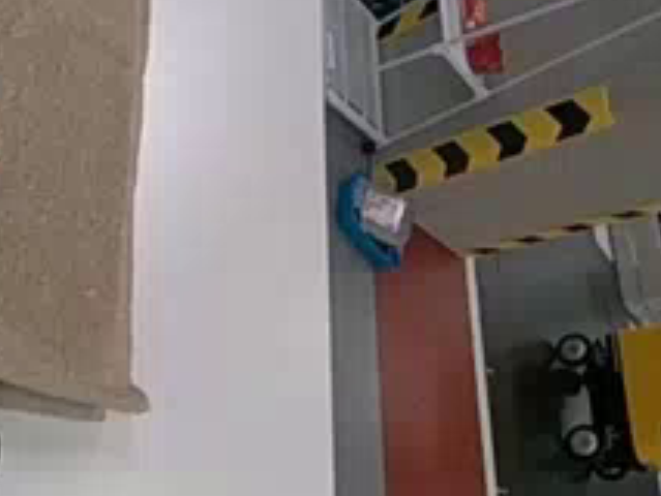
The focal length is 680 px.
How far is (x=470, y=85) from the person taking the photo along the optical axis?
235.8 centimetres

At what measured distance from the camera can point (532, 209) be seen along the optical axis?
2.686 meters

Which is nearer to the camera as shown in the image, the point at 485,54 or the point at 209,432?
the point at 209,432

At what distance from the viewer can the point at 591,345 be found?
13.027ft

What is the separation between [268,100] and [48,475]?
0.327m

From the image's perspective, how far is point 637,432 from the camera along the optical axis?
3.617 metres

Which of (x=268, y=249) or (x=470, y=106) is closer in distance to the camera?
(x=268, y=249)

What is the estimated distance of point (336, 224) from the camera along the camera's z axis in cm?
222.7

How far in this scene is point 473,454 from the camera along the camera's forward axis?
2.722 metres

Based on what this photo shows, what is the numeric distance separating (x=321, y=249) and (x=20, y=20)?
269 mm

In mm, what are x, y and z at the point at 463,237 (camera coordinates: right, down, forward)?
(539, -40, 2884)

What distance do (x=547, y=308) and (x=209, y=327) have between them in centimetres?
407.4

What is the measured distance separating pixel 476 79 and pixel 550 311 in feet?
7.838

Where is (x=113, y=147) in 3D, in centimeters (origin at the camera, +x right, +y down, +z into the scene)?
(-11.7, -5.4, 35.4)

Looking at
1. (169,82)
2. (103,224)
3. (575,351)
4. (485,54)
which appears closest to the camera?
(103,224)

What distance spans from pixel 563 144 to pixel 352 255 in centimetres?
76.2

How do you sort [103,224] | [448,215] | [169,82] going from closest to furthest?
1. [103,224]
2. [169,82]
3. [448,215]

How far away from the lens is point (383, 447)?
6.995 ft

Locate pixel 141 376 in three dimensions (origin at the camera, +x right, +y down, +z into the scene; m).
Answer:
(-0.100, 0.067, 0.341)

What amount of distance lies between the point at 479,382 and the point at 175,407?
2.754 m

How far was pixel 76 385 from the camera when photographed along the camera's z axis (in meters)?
0.291

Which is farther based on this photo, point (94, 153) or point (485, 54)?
point (485, 54)

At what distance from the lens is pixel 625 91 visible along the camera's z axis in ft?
6.892
